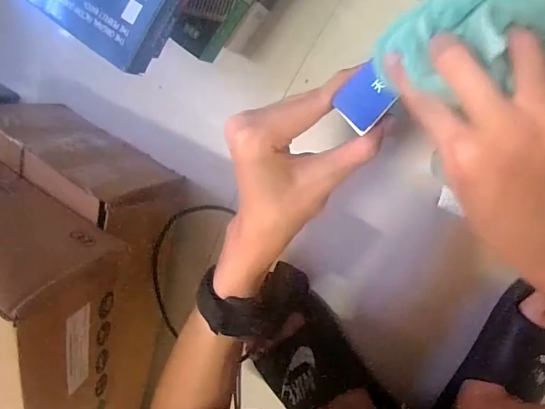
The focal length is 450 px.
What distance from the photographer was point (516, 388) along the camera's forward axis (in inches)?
17.02

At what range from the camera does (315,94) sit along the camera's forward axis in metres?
0.278

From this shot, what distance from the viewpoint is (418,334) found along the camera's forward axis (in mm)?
505

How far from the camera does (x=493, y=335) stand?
0.468 m

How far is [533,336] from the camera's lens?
0.428 meters

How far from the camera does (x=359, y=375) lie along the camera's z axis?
532mm

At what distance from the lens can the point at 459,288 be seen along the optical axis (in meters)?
0.477

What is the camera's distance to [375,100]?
271 mm

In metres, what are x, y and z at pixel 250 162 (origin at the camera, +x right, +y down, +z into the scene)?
(-0.015, -0.026, 0.281)

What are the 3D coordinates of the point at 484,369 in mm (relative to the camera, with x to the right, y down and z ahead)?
(245, 205, 471)

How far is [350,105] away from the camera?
274mm
